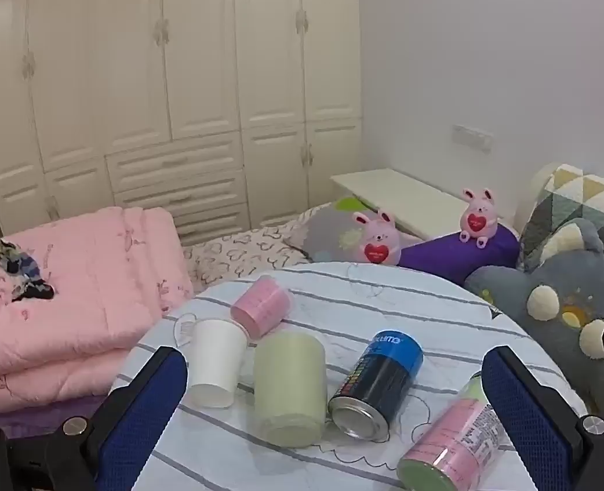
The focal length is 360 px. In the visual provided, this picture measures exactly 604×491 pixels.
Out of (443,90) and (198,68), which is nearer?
(443,90)

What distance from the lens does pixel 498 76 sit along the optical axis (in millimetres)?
1134

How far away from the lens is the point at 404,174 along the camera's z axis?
1.91m

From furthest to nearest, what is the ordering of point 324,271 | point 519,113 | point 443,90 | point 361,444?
point 443,90 → point 519,113 → point 324,271 → point 361,444

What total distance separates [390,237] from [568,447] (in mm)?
782

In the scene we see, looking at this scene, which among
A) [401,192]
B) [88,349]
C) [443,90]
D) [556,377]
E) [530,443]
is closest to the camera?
[530,443]

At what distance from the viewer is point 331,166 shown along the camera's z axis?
2.25 metres

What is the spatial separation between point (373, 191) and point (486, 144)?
0.59 m

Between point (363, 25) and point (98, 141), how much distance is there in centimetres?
167.9

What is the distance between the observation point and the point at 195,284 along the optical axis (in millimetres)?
1380

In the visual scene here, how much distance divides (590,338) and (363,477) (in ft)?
2.21

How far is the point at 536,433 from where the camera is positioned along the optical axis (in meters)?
0.07

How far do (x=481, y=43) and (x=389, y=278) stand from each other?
1202mm

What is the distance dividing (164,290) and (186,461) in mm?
787

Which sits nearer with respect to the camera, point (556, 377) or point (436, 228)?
point (556, 377)

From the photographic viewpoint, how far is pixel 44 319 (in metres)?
0.73

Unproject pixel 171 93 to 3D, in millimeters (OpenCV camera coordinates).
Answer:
(-714, -815, 1714)

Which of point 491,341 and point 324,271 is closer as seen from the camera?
point 491,341

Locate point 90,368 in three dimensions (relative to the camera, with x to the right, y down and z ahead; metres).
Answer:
(-0.528, 0.299, 0.734)

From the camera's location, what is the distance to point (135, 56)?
1551mm

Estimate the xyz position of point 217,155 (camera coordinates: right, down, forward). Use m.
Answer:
(-0.489, -0.509, 1.957)

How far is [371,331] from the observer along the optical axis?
0.46 meters

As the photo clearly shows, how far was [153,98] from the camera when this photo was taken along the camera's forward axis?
1688 mm
